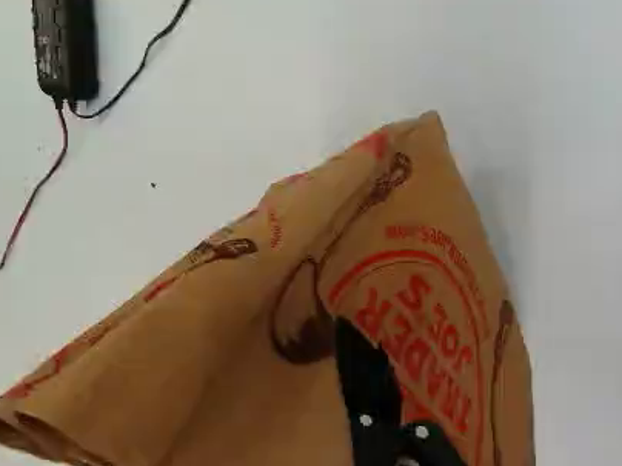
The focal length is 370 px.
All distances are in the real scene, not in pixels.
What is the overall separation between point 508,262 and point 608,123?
17.3 centimetres

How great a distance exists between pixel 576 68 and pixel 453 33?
0.133 meters

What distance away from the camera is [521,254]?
0.420 metres

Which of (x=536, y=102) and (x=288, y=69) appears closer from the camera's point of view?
(x=536, y=102)

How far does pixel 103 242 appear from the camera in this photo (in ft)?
2.436

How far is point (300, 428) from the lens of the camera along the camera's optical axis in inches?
4.60

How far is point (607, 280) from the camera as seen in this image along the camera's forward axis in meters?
0.383

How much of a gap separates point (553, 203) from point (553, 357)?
0.613 feet

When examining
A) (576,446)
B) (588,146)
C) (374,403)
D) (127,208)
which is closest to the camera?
(374,403)

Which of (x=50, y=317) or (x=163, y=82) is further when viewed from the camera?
(x=50, y=317)

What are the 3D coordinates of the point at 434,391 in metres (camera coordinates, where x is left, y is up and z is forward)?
(-0.072, -0.093, 0.203)

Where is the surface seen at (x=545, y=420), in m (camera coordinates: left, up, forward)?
(-0.300, -0.240, 0.431)

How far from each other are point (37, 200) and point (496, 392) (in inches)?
36.04

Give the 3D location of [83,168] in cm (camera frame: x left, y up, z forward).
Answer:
(42.4, 11.8, 72.9)

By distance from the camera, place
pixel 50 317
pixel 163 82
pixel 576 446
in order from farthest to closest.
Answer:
pixel 50 317, pixel 163 82, pixel 576 446

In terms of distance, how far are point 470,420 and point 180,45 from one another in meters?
0.616

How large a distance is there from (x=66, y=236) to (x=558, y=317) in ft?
2.896

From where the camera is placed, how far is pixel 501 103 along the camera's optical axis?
0.408m

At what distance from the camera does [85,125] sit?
2.318ft

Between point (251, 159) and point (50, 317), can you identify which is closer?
point (251, 159)

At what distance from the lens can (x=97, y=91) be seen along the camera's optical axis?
2.236 feet

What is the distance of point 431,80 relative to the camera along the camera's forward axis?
0.437 m

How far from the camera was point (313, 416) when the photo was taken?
12.1cm
